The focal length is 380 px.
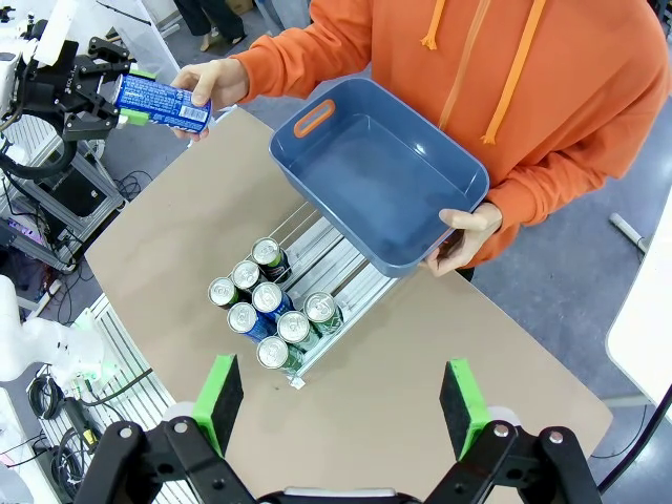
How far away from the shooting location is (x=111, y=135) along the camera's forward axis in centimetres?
223.7

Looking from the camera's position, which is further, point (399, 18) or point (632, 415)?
point (632, 415)

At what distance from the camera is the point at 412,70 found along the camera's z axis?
20.16 inches

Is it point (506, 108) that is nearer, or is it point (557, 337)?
point (506, 108)

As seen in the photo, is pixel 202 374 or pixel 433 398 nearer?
pixel 433 398

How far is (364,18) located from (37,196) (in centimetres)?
172.0

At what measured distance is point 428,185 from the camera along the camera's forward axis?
0.57 meters

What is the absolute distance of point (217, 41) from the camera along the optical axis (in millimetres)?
2433

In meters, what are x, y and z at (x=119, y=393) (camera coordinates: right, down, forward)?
(-0.552, 0.338, 0.817)

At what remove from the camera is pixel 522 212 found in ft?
1.60

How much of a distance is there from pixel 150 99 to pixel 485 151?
46.2cm

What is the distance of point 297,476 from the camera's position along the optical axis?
63.3 centimetres

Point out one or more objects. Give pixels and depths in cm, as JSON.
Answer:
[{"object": "rack", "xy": [316, 264], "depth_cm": 77.0}]

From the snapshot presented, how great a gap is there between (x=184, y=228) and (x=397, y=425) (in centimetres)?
64.4

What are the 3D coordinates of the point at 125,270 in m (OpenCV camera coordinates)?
(-0.517, 0.022, 0.836)

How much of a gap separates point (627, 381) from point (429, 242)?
64.02 inches

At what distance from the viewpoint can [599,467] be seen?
1252 mm

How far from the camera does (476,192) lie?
0.52m
